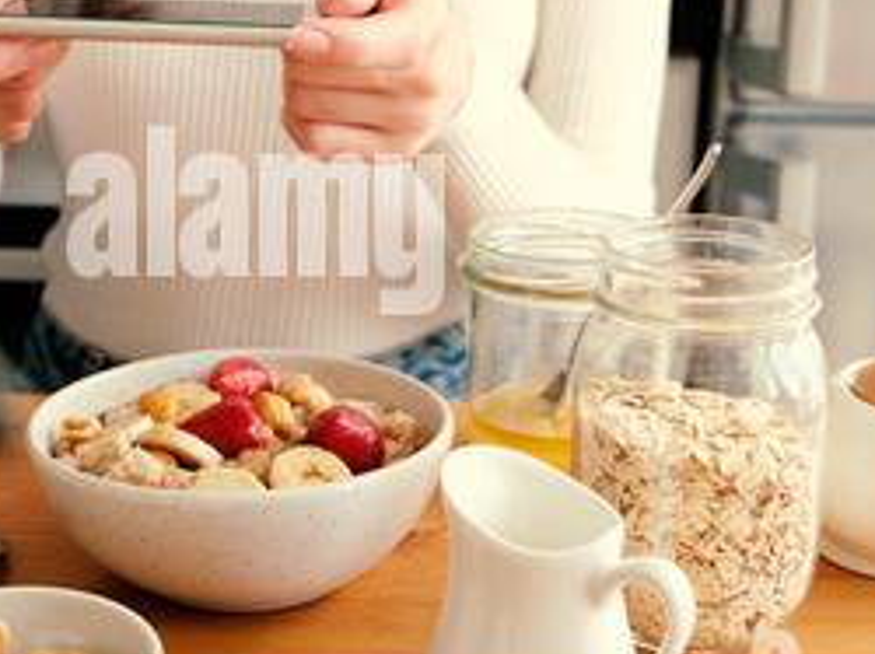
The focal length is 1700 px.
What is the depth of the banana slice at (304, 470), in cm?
65.5
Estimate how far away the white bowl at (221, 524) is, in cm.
63.8
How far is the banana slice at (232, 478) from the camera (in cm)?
64.7
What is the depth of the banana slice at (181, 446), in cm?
67.8
